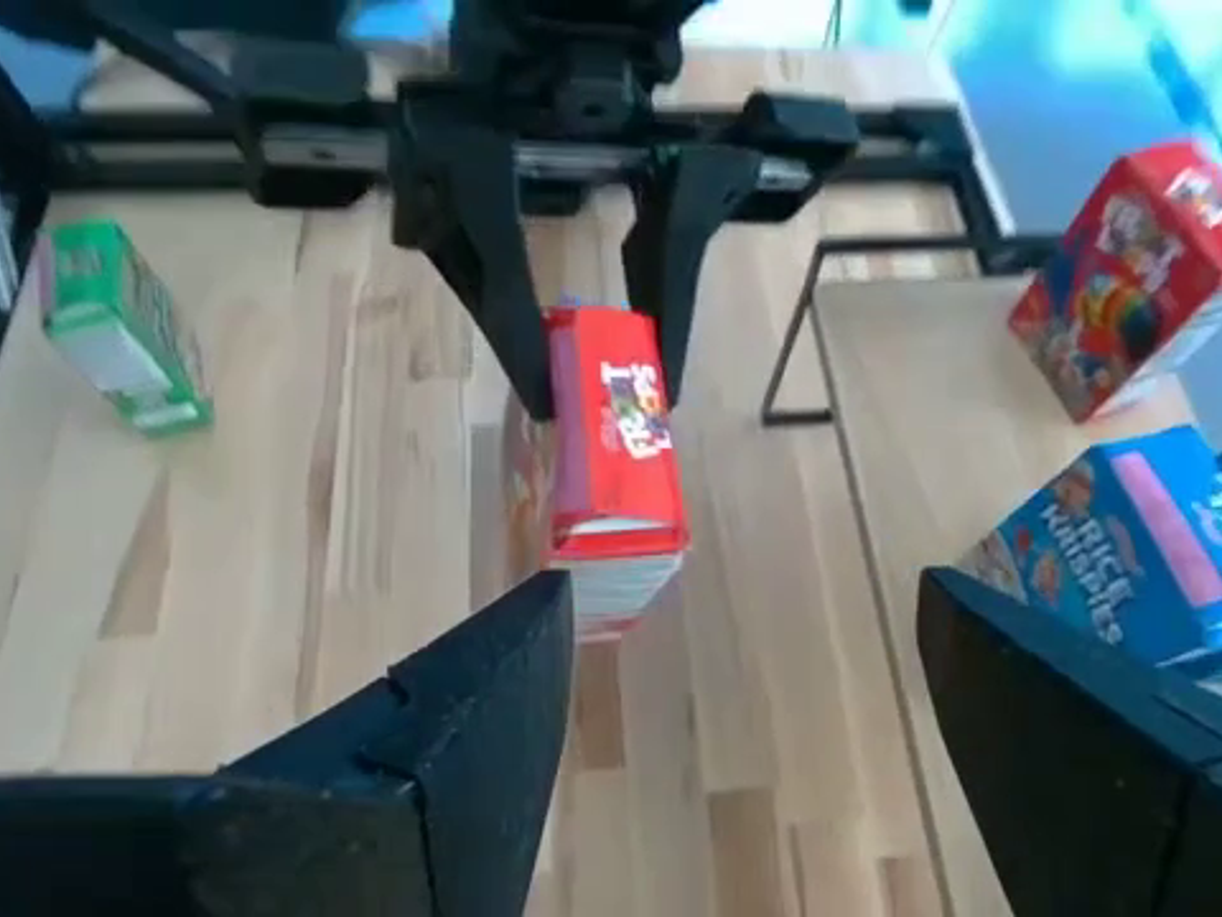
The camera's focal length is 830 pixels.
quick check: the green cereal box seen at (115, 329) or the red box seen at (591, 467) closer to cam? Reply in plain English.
Should be the red box.
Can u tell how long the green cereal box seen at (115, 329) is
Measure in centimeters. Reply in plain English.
My estimate is 13.3cm.
